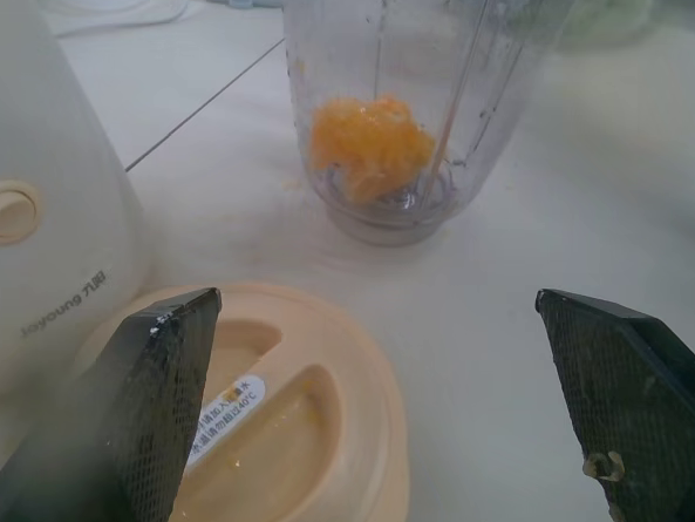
Between the spot at (346, 481) and the spot at (479, 142), which is at greater depth?
The spot at (479, 142)
Relative to the camera, is the flat cream lid at (280, 432) farther off than the spot at (506, 123)? Reply YES or NO.
NO
the camera and the spot at (362, 42) less than 30 cm apart? Reply YES or NO.
YES
Can you see whether the spot at (549, 312) or the spot at (335, 269) is farther from the camera?
The spot at (335, 269)
How far away does the spot at (113, 39) sit from the point where this was shot? [cm]
About 37.9 cm
